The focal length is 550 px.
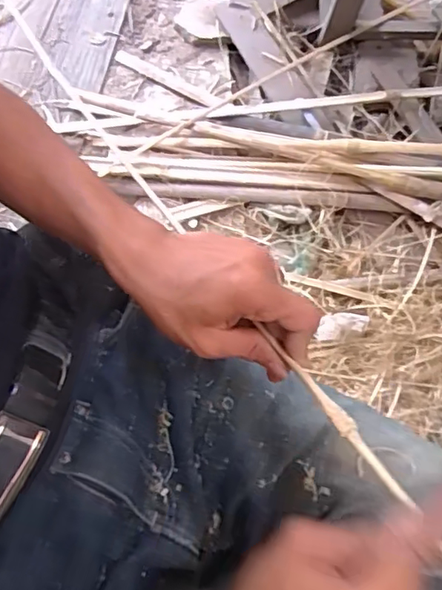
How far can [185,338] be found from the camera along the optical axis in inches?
14.90

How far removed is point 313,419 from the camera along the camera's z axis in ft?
1.568

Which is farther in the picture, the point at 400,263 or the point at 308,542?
the point at 400,263

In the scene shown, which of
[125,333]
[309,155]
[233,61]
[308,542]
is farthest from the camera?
[233,61]

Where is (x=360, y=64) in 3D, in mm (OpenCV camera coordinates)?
(258, -428, 1002)

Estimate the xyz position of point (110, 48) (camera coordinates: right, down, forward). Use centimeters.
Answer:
(-21.0, -46.8, 100.9)

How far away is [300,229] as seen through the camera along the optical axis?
0.897 m

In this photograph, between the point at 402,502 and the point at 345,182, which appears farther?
the point at 345,182

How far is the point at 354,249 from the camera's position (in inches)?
35.47

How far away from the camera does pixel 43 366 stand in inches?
16.41

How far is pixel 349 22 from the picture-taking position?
915mm

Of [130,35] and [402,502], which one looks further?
[130,35]

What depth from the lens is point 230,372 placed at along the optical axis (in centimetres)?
47.8

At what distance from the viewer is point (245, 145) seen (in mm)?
908

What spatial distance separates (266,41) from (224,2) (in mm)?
123

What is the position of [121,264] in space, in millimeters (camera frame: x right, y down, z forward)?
(-68, -21, 377)

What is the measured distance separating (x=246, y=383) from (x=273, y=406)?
2.8 centimetres

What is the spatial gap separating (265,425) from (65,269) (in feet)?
0.717

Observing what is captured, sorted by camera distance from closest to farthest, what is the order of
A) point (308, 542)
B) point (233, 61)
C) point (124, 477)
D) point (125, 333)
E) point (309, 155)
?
1. point (308, 542)
2. point (124, 477)
3. point (125, 333)
4. point (309, 155)
5. point (233, 61)

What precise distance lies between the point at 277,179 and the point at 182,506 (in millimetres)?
583

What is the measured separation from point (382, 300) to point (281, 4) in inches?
22.89

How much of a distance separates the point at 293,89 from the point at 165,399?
68.6 cm

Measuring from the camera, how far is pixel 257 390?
1.558 ft
